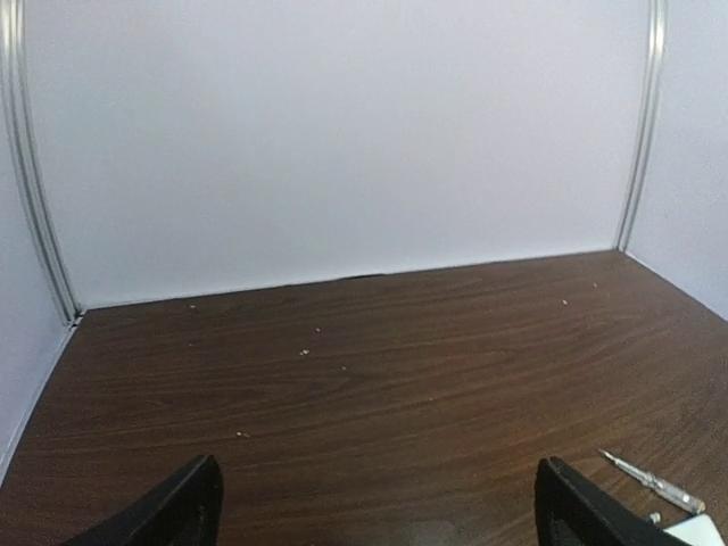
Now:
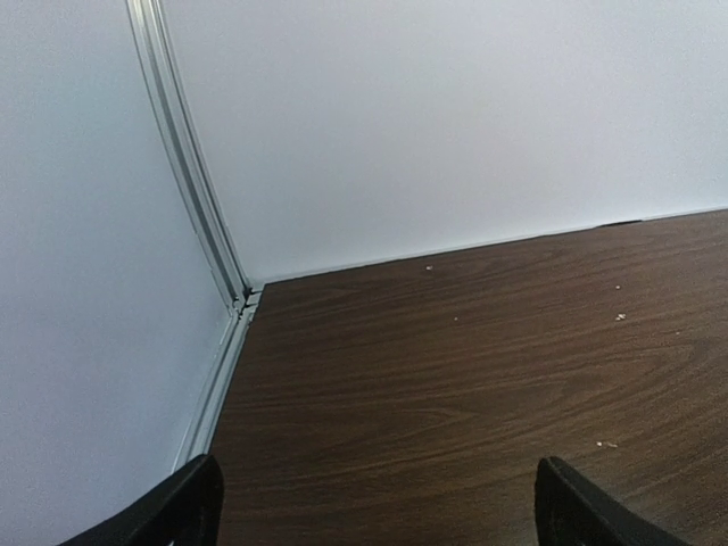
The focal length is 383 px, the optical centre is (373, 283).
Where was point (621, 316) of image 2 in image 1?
[305, 352]
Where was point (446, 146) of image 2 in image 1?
[213, 214]
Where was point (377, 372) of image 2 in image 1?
[130, 376]
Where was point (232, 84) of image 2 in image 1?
[70, 159]
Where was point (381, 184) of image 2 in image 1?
[167, 241]
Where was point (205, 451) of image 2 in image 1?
[28, 417]
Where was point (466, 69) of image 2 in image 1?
[230, 156]
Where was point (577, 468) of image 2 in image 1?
[217, 445]
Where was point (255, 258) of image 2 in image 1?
[83, 289]
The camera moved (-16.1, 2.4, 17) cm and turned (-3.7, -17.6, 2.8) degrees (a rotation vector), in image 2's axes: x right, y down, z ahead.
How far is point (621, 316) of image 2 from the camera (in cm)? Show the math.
In image 1: (305, 352)
Lens distortion: too large to triangulate
Depth by eye ≈ 29.6 cm
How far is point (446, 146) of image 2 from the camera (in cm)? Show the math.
In image 1: (213, 214)
Lens distortion: too large to triangulate
Depth by eye ≈ 42.0 cm
